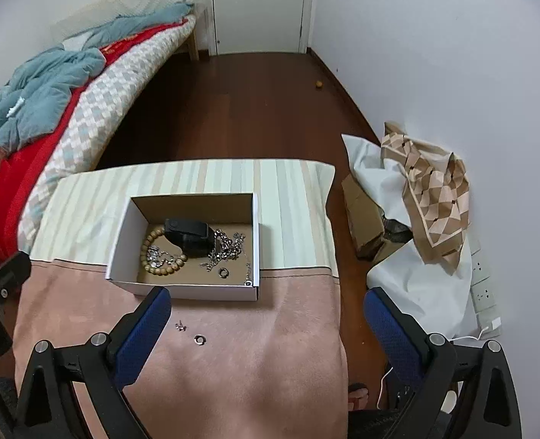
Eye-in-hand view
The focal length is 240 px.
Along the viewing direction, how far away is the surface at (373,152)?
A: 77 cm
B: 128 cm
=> A
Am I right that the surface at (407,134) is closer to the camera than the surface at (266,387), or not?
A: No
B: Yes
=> A
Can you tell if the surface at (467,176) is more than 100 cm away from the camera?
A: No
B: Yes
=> A
